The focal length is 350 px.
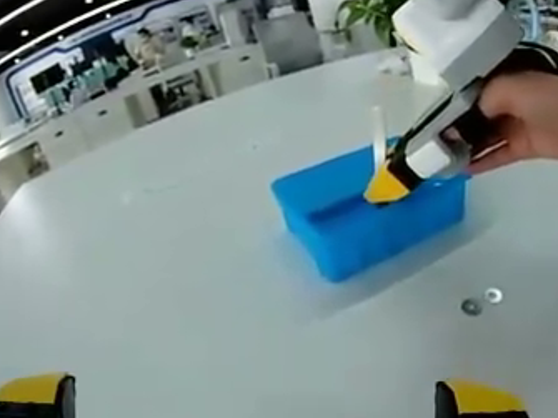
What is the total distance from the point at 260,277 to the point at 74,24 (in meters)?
5.75

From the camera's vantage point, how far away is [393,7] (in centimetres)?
62.1

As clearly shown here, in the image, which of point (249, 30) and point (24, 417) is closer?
point (24, 417)

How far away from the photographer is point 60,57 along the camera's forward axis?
13.963 feet

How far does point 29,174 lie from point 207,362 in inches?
144.11

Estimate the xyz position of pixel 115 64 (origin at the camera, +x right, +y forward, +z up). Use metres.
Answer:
(-2.316, 4.350, 2.095)

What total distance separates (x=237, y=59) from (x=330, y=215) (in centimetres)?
256.3

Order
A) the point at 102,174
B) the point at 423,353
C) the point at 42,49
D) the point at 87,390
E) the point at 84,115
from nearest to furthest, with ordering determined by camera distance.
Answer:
1. the point at 423,353
2. the point at 87,390
3. the point at 102,174
4. the point at 84,115
5. the point at 42,49

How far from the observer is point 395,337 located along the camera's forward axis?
235 millimetres

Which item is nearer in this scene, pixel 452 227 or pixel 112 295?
pixel 452 227

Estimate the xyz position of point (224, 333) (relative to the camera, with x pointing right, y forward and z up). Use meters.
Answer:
(-0.045, 0.278, -0.104)

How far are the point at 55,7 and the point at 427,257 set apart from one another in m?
5.93

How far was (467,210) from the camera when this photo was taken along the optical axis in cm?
33.1

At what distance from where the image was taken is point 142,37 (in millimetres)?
4395

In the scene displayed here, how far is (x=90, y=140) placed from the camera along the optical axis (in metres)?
2.33

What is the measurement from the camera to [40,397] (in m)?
0.07

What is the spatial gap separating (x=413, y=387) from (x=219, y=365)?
14.5 cm

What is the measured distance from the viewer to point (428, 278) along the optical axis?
0.892 ft

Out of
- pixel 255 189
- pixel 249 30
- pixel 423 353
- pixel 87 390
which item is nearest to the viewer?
pixel 423 353

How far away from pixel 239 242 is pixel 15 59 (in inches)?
238.70

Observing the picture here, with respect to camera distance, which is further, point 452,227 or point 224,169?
point 224,169

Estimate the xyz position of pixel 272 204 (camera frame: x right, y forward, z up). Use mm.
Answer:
(-8, 436, 6)

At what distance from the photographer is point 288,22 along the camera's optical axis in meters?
2.49
